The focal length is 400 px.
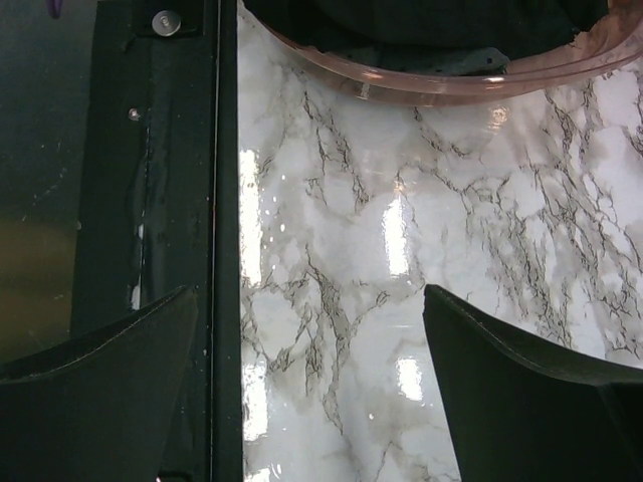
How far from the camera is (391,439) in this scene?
12.48 inches

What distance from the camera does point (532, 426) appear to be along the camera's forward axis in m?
0.071

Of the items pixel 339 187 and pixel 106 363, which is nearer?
pixel 106 363

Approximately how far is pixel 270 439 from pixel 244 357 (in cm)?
6.9

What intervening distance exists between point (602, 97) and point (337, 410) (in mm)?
373

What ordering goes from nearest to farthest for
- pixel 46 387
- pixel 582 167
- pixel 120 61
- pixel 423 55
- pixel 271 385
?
pixel 46 387 → pixel 423 55 → pixel 271 385 → pixel 582 167 → pixel 120 61

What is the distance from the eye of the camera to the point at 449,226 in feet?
1.144

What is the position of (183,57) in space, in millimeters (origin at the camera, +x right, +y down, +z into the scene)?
(-142, -187, 394)

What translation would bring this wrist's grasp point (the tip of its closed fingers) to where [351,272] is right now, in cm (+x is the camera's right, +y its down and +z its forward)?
(3.0, 0.6, 19.6)

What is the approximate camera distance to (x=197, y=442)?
325 millimetres

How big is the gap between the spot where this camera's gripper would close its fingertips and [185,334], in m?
0.046

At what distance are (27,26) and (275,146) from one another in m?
0.299

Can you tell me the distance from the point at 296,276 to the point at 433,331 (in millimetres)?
220

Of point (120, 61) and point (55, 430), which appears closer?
point (55, 430)

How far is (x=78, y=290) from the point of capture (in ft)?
1.150

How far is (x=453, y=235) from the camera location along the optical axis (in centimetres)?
34.7

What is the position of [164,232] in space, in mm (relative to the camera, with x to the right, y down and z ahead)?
(-146, -10, 359)

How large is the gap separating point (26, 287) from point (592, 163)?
1.724 ft

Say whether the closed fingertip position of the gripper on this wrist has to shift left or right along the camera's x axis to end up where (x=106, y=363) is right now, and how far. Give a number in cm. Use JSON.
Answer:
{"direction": "left", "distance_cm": 4.2}

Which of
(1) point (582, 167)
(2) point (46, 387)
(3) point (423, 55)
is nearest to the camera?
(2) point (46, 387)

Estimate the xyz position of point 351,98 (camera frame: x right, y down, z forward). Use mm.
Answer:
(26, -138, 377)

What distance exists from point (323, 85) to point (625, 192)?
29.2cm

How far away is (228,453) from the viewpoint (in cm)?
32.4

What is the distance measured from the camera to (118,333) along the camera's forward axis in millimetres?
97

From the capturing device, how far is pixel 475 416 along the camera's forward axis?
9.8 centimetres

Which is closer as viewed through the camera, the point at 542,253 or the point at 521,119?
the point at 542,253

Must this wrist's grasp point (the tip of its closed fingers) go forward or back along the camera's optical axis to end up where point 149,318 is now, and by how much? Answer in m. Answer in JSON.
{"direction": "back", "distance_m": 0.040}
